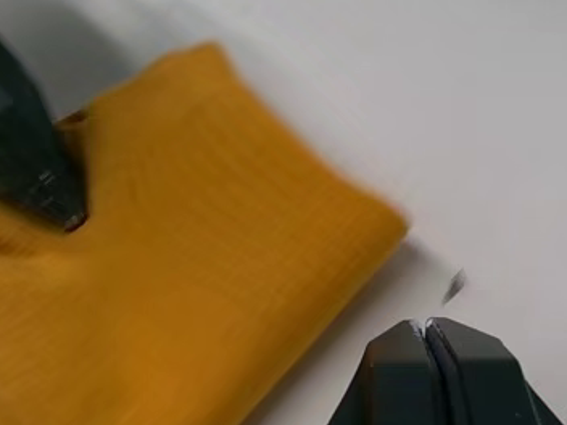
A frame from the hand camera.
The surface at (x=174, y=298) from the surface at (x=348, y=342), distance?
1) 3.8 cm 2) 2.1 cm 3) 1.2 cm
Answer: 1
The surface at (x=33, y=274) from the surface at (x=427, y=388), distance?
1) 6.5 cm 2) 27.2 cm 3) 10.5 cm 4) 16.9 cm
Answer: 3
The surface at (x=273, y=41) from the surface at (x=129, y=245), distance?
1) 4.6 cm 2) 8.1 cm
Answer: 2
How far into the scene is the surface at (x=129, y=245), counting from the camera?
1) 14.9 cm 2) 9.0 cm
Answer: 1
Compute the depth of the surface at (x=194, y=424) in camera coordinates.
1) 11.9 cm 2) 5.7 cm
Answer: 1
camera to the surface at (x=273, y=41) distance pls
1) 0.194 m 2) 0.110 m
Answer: 1
